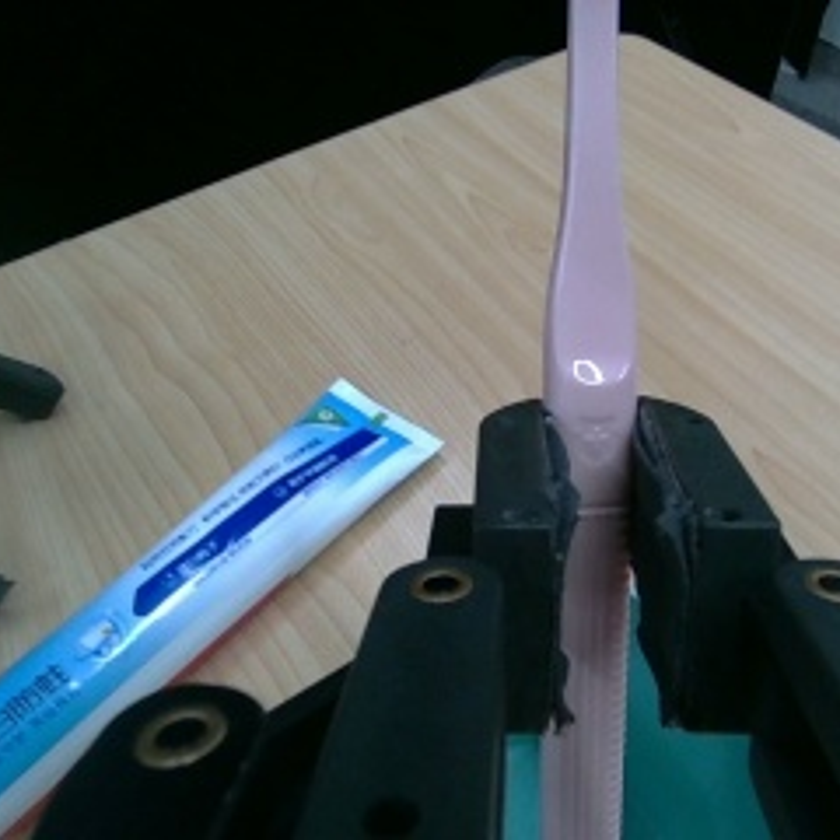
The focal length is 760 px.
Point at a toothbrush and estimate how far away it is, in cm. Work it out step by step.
Position in the image: (589, 306)
Edges: (554, 418), (631, 418)
Span in the image = 631 - 554 = 77 px
Actual span ~ 1.0 cm
Distance = focal length * actual span / span in the image = 760 * 1.0 / 77 = 9.9 cm
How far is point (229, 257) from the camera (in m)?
0.40
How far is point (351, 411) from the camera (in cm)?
31.3
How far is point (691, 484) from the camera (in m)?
0.08
